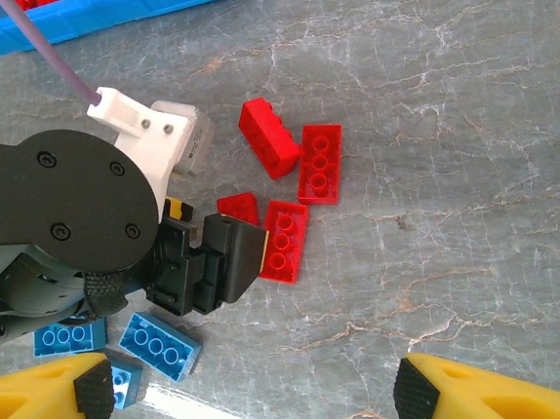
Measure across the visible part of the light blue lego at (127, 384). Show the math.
Real span ≈ 3.5 cm
Endpoints: (126, 362), (129, 404)
Apparent span = √((129 − 126)² + (404 − 362)²) = 42 px
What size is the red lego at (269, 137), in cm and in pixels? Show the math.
Real span ≈ 6.9 cm
Endpoints: (246, 101), (290, 170)
Apparent span = √((290 − 246)² + (170 − 101)²) = 82 px
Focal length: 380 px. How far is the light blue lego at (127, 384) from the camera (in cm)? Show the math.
Depth = focal length × real span ÷ apparent span = 380 × 3.5 ÷ 42 = 31.7 cm
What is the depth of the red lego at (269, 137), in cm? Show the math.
Depth = focal length × real span ÷ apparent span = 380 × 6.9 ÷ 82 = 32.0 cm
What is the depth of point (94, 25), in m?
0.39
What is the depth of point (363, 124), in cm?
33.0
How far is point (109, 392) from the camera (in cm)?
9.3
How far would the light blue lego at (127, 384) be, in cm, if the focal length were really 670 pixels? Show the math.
Depth = focal length × real span ÷ apparent span = 670 × 3.5 ÷ 42 = 55.8 cm
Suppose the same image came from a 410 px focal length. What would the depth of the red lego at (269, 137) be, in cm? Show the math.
Depth = focal length × real span ÷ apparent span = 410 × 6.9 ÷ 82 = 34.5 cm
